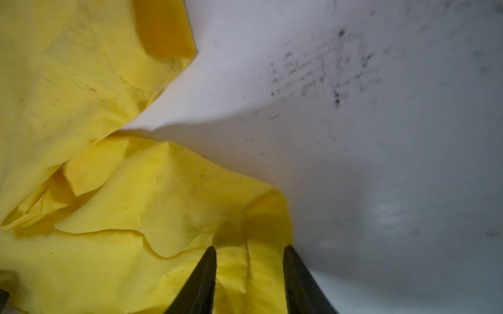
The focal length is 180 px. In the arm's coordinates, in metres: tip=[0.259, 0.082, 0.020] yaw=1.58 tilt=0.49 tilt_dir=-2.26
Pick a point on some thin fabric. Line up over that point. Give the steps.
Thin fabric: pixel (116, 208)
Spot straight below the gripper: (249, 253)
Offset right in the picture: about -0.094 m
Offset up in the picture: about 0.012 m
Picture right, in the arm's axes = (cos(yaw), sin(yaw)) = (cos(1.58), sin(1.58)) = (-0.009, 1.000)
Picture up, in the arm's axes = (-sin(yaw), cos(yaw)) = (-1.000, -0.009)
Move = offset right * picture right + offset up * picture up = -0.094 * (-0.009, 1.000) + 0.012 * (-1.000, -0.009) = (-0.011, -0.094) m
Target = tip + move = (0.259, 0.082) + (-0.011, -0.094) = (0.248, -0.012) m
Distance to move = sqrt((-0.011)^2 + (-0.094)^2) = 0.095 m
Lined up before moving (within 0.02 m)? 0.095 >= 0.02, so no
